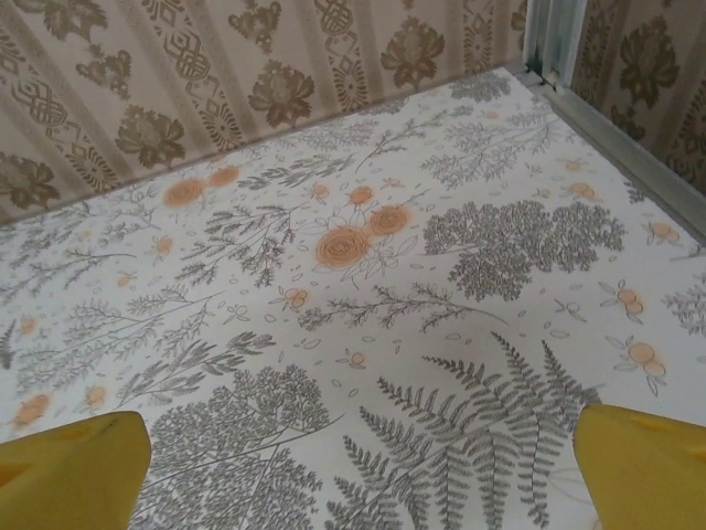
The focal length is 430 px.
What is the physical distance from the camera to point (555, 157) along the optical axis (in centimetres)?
33.9

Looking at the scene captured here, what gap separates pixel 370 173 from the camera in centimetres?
37.1

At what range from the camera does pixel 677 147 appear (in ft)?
1.156

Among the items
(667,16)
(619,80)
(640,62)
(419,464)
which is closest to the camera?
(419,464)

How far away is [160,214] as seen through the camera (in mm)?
391

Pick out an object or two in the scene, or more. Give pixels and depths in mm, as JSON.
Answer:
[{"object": "metal corner post", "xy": [552, 38], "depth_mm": 441}]

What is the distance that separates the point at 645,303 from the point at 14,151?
21.54 inches

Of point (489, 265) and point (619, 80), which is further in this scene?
point (619, 80)

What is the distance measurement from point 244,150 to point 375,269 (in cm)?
21.5

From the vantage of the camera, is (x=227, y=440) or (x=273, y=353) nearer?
(x=227, y=440)

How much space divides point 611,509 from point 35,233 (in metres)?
0.494

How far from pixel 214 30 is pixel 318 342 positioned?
30.1 cm

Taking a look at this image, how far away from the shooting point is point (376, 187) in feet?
1.176

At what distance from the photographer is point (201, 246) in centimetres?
35.3

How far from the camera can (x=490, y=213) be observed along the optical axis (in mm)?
315

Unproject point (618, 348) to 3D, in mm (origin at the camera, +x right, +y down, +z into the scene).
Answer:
(144, 46, 235)

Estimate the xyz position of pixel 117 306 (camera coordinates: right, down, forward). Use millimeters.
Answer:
(-184, 32, 329)

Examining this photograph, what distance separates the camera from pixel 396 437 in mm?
228
